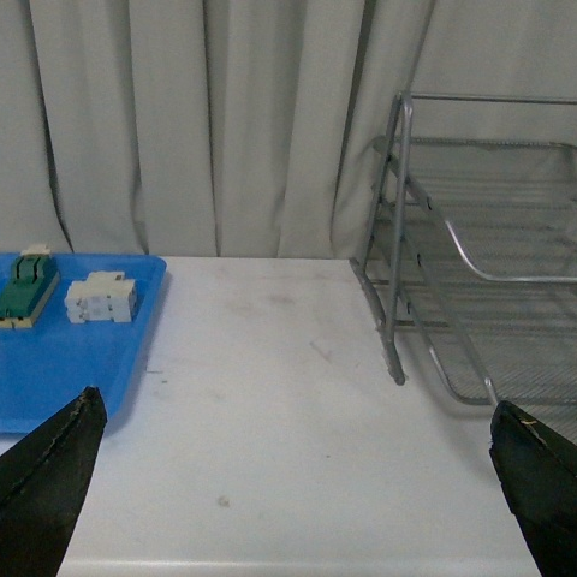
The green-and-beige block located at (24, 292) and the rack located at (403, 241): distance?
Looks like 44.9 centimeters.

What's the minimum gripper opening that fits around the green-and-beige block?
It's about 5.4 centimeters across.

